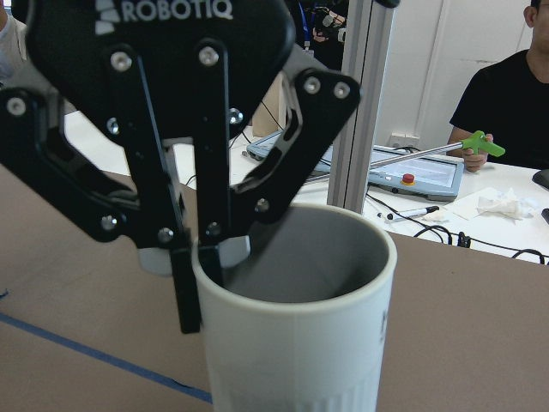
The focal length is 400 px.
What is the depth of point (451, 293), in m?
0.573
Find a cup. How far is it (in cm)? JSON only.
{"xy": [292, 343], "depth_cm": 13.6}
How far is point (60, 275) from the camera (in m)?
0.582
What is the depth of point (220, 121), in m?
0.132
